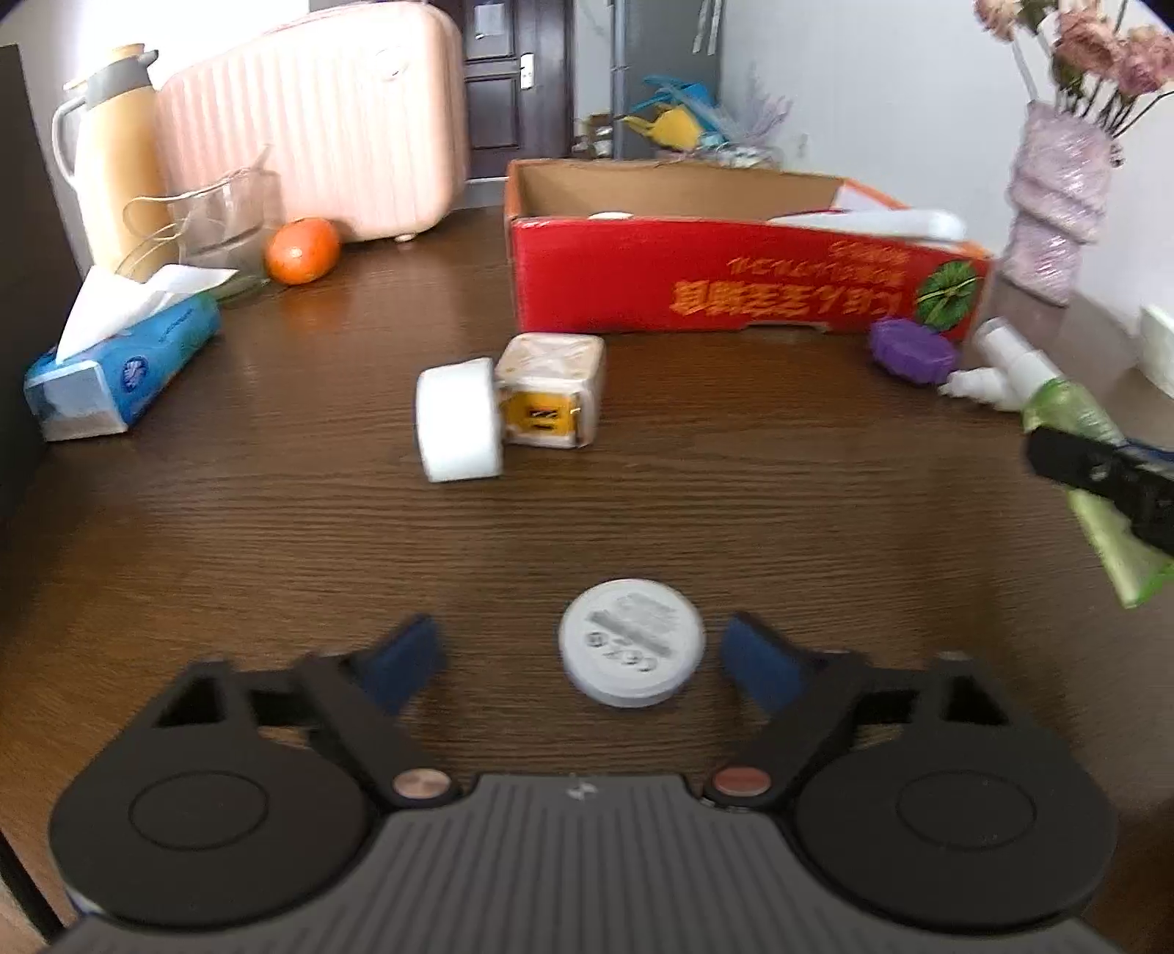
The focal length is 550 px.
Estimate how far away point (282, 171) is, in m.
0.380
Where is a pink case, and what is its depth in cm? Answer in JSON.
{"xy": [352, 97], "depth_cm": 34.6}
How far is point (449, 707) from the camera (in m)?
0.144
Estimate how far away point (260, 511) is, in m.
0.202
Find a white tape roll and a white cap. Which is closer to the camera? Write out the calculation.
White tape roll: at (458, 422), depth ≈ 18.5 cm
White cap: at (629, 637), depth ≈ 15.2 cm
Comparison: 15.2 < 18.5
Answer: white cap
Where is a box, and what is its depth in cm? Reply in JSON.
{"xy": [698, 260], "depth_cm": 27.3}
